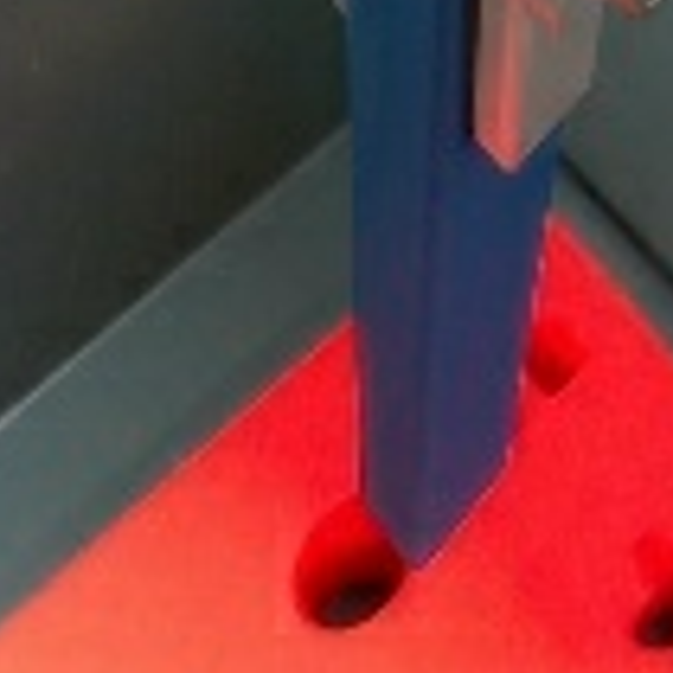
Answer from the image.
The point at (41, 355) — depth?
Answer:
36.2 centimeters
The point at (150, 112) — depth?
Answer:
35.2 centimeters
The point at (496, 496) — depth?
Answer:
29.6 centimeters
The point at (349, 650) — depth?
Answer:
27.5 centimeters
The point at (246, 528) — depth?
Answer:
29.0 centimeters
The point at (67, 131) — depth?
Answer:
33.4 centimeters
